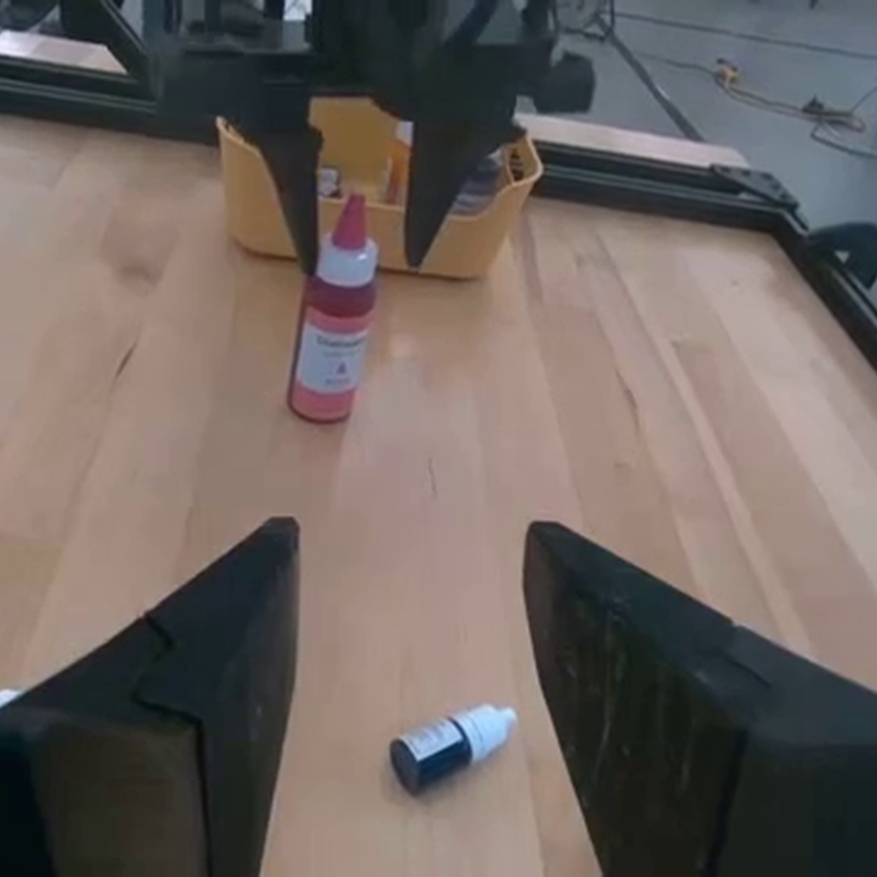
Operator: Ranking the objects by how close they appear to the image's bottom edge, closest first, does the red-capped food coloring bottle at pixel [337, 291] rank above the white cap at pixel [483, 719]?
Robot: no
Operator: Numbering them 1 and 2 from the right in this photo, which gets number 1, the red-capped food coloring bottle at pixel [337, 291] or the white cap at pixel [483, 719]?
Robot: the white cap
Operator: Suppose this photo were printed on window glass so it reads correctly from indoors. Seen from indoors, is the white cap at pixel [483, 719] to the left or right of the red-capped food coloring bottle at pixel [337, 291]?
Robot: right
Operator: If the photo were read like a map with north at the top, which of the white cap at pixel [483, 719] or the red-capped food coloring bottle at pixel [337, 291] would be further south?
Robot: the white cap
